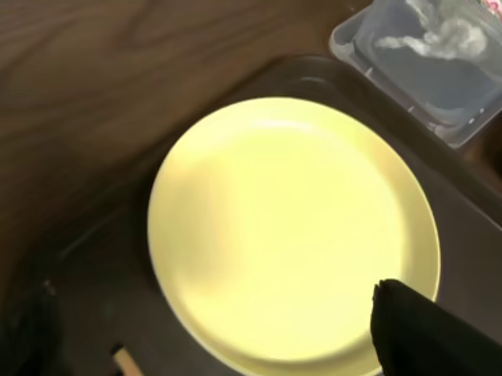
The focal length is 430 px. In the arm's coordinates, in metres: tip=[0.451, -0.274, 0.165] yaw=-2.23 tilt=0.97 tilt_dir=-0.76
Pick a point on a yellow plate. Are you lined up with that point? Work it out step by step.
Yellow plate: at (292, 240)
Where the gripper would land if lowered straight down: (165, 355)
Error right in the image ~ 0.079 m
Error up in the image ~ 0.071 m
Image right, in the arm's axes = (cos(yaw), sin(yaw)) = (cos(-2.23), sin(-2.23)) = (-0.612, -0.790)
Image up, in the arm's axes = (-sin(yaw), cos(yaw)) = (0.790, -0.612)
Move = error right * image right + error up * image up = 0.079 * (-0.612, -0.790) + 0.071 * (0.790, -0.612) = (0.008, -0.106) m
New position = tip + move = (0.451, -0.274) + (0.008, -0.106) = (0.459, -0.380) m
Distance to move = sqrt(0.008**2 + (-0.106)**2) = 0.106 m
Lined up (within 0.02 m)? 0.106 >= 0.02, so no
